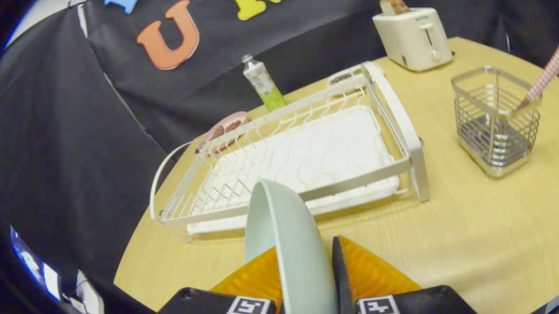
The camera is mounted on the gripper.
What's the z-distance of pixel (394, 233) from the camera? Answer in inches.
~7.7 inches
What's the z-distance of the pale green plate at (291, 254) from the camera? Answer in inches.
~3.6 inches
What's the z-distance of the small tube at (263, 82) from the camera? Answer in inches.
~22.4 inches
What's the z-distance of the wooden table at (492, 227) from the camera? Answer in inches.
~5.0 inches
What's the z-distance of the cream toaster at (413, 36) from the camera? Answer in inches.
~13.4 inches
